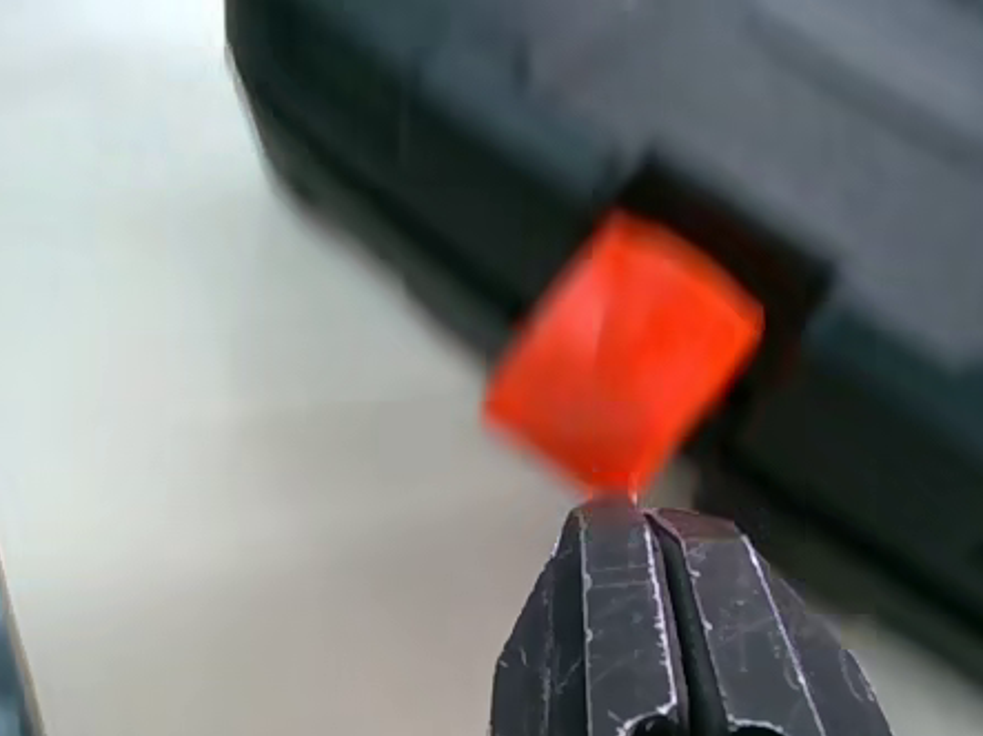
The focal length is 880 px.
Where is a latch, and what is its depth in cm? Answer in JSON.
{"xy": [620, 353], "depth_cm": 12.4}
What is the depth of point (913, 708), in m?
0.162
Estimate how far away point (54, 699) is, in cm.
14.8
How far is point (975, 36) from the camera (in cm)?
16.3
